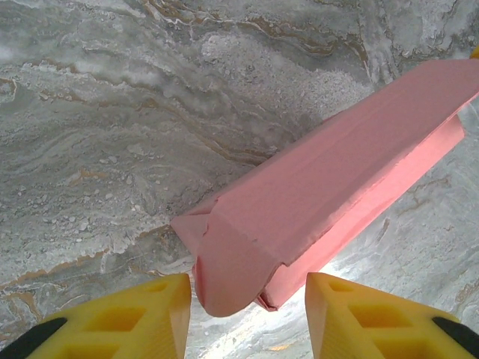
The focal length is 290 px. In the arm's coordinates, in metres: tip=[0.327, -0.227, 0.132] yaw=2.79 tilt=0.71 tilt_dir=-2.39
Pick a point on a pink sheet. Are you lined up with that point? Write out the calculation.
Pink sheet: pixel (270, 229)
Going straight down, the gripper lands at: (247, 290)
Error right in the image: about 0.002 m
Error up in the image: about 0.019 m
Image right, in the arm's axes = (cos(yaw), sin(yaw)) = (cos(2.79), sin(2.79)) = (-0.939, 0.344)
Image up, in the arm's axes = (-sin(yaw), cos(yaw)) = (-0.344, -0.939)
Move = error right * image right + error up * image up = 0.002 * (-0.939, 0.344) + 0.019 * (-0.344, -0.939) = (-0.008, -0.017) m
New position = tip + move = (0.327, -0.227) + (-0.008, -0.017) = (0.319, -0.244) m
Length of the move = sqrt((-0.008)^2 + (-0.017)^2) = 0.019 m
Lined up (within 0.02 m)? 0.019 < 0.02, so yes
